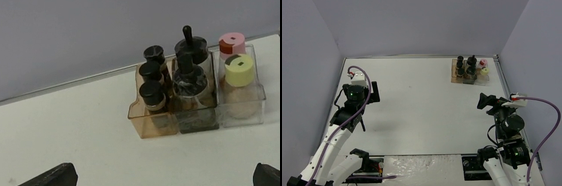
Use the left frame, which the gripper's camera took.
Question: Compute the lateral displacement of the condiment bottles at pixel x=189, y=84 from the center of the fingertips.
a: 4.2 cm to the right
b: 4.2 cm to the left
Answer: a

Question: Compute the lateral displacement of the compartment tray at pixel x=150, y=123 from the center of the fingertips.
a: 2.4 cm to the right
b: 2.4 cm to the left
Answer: b

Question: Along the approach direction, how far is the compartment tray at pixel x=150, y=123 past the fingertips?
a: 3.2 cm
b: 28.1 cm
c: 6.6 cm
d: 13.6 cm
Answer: b

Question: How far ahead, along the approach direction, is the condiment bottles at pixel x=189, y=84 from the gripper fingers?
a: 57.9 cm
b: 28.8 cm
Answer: b

